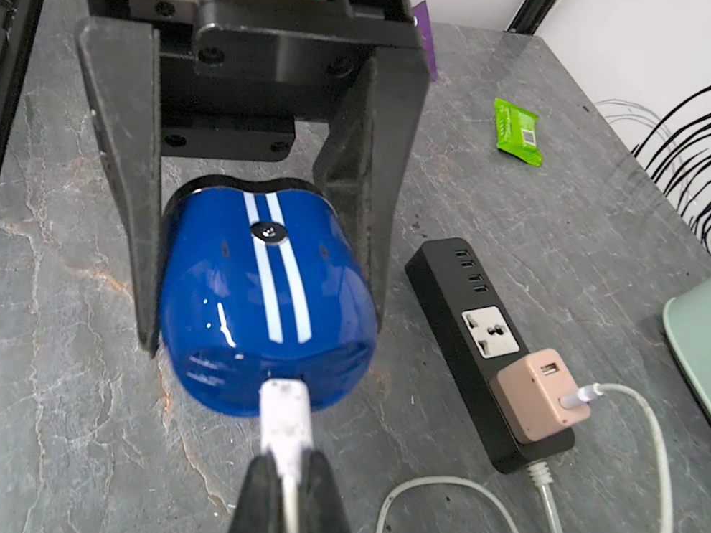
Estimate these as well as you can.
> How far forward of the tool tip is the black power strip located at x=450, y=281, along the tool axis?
Looks like 249 mm.
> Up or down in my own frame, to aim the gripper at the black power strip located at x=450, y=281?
Move the gripper down.
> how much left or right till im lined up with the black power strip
125 mm right, approximately.
